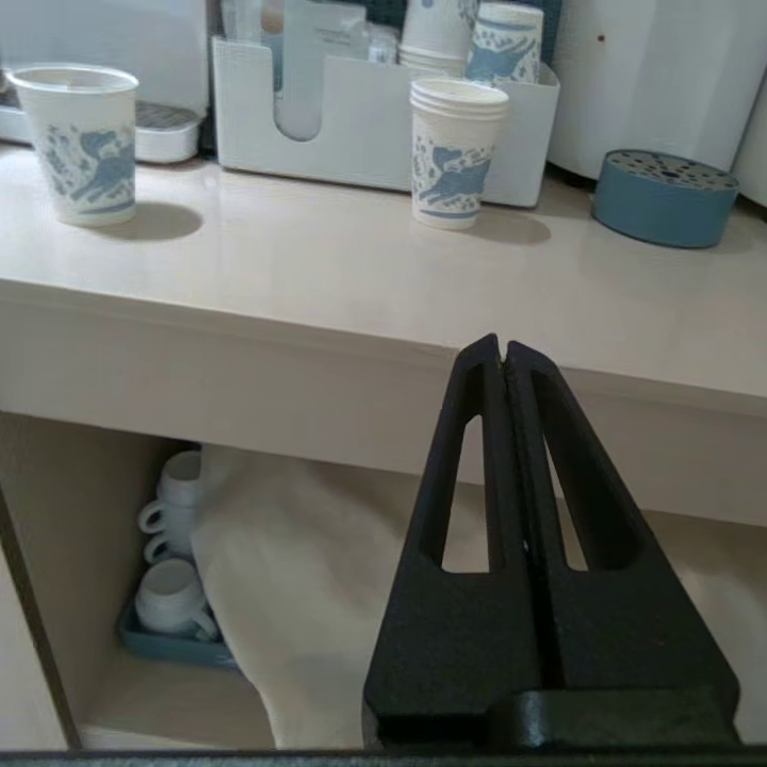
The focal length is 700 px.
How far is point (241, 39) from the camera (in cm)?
54.0
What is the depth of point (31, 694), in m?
0.623
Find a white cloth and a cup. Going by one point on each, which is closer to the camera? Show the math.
White cloth: at (297, 539), depth ~ 68.9 cm
Cup: at (75, 94), depth ~ 41.4 cm
Comparison: 41.4 < 68.9
Answer: cup
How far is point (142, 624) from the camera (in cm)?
73.6
